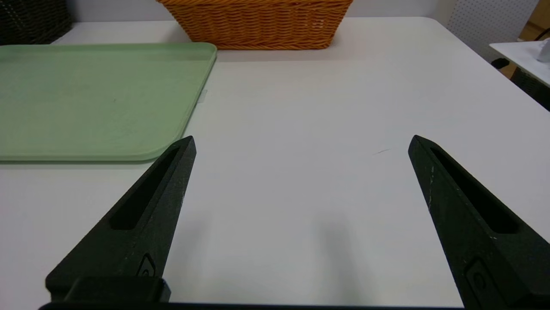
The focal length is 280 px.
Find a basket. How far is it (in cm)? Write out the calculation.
Position in the image: (233, 24)
Endpoints: (180, 24), (338, 24)
Size in the image = 338 - 180 = 158 px
Real size ≈ 23.7 cm
Distance from the camera = focal length × real size / size in the image = 280 × 23.7 / 158 = 42.0 cm
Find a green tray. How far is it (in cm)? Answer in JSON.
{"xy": [98, 100], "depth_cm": 33.7}
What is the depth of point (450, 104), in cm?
32.4
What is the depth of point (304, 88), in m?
0.356
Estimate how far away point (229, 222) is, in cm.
20.2
